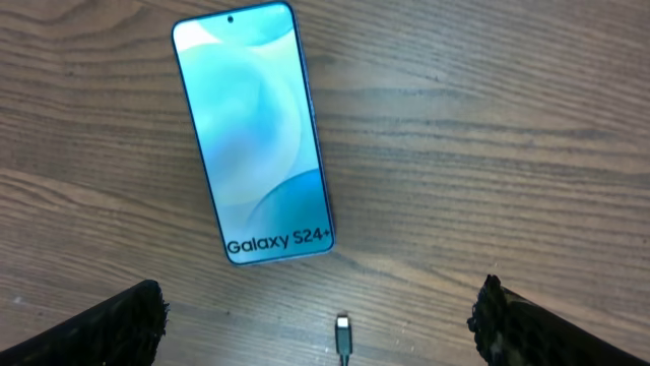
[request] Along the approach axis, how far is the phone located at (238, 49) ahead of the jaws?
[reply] roughly 13.8 cm
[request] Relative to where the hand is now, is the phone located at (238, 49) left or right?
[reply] left
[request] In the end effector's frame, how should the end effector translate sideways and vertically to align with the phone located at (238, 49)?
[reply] left by 5.1 cm / up by 5.8 cm
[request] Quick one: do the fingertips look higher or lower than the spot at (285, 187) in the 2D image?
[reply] lower
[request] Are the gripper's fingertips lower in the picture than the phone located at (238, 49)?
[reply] yes
